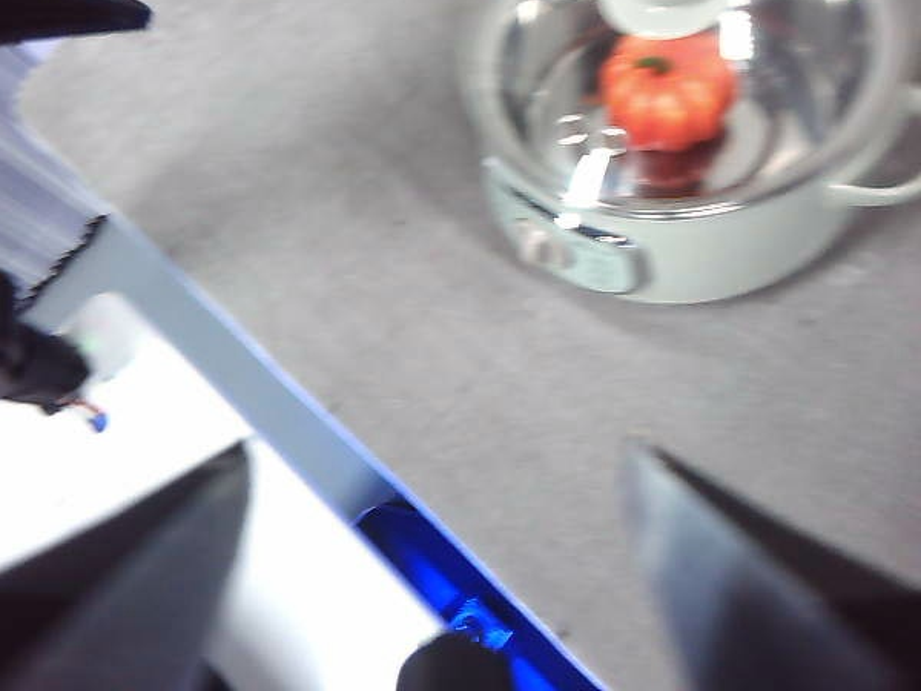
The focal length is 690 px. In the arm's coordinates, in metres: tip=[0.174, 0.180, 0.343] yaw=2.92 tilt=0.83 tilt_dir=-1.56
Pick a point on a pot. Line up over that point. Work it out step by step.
Pot: pixel (703, 221)
Going straight down, the gripper lands at: (566, 583)
Error right in the image ≈ 0.089 m
Error up in the image ≈ 0.160 m
Image right, in the arm's axes = (cos(yaw), sin(yaw)) = (cos(2.92), sin(2.92)) = (-0.976, 0.220)
Image up, in the arm's axes = (-sin(yaw), cos(yaw)) = (-0.220, -0.976)
Move = error right × image right + error up × image up = 0.089 × (-0.976, 0.220) + 0.160 × (-0.220, -0.976) = (-0.122, -0.137) m
New position = tip + move = (0.174, 0.180) + (-0.122, -0.137) = (0.052, 0.043) m
Length of the move = √((-0.122)² + (-0.137)²) = 0.183 m
Lined up before the move (within 0.02 m)? 0.183 ≥ 0.02, so no
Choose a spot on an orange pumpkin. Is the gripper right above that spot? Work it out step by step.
Orange pumpkin: pixel (666, 91)
Going straight down, the gripper lands at: (566, 583)
Error right in the image ≈ 0.084 m
Error up in the image ≈ 0.264 m
Image right, in the arm's axes = (cos(yaw), sin(yaw)) = (cos(2.92), sin(2.92)) = (-0.976, 0.220)
Image up, in the arm's axes = (-sin(yaw), cos(yaw)) = (-0.220, -0.976)
Move = error right × image right + error up × image up = 0.084 × (-0.976, 0.220) + 0.264 × (-0.220, -0.976) = (-0.140, -0.239) m
New position = tip + move = (0.174, 0.180) + (-0.140, -0.239) = (0.034, -0.059) m
Length of the move = √((-0.140)² + (-0.239)²) = 0.277 m
Lined up (within 0.02 m)? 0.277 ≥ 0.02, so no
